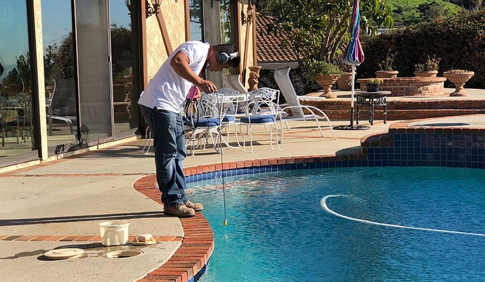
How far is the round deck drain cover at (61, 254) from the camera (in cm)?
405.9
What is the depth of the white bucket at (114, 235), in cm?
425.8
